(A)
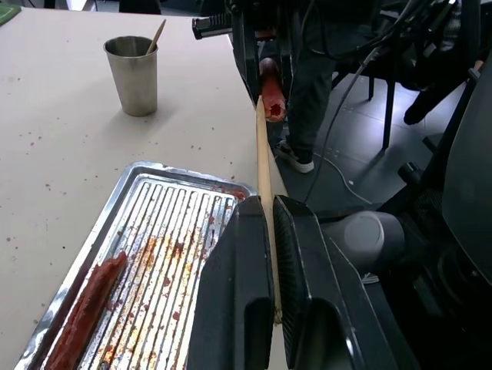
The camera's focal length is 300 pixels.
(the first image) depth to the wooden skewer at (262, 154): 13 centimetres
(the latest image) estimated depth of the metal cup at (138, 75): 37 centimetres
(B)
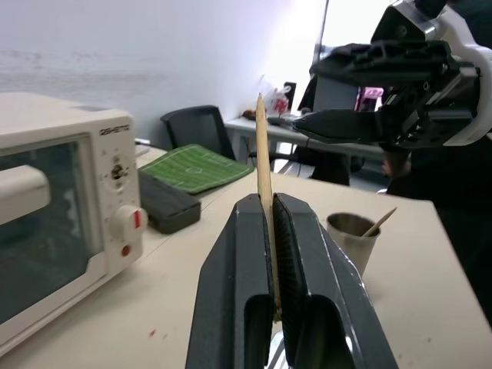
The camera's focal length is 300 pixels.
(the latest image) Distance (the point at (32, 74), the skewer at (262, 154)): 72 centimetres
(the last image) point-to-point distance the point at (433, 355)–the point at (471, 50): 28 centimetres
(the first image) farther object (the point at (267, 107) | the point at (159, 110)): The point at (159, 110)
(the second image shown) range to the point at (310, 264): 6 centimetres
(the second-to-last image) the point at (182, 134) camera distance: 39 centimetres
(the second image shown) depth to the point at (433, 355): 30 centimetres
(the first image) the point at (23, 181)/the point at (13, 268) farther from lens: The point at (23, 181)
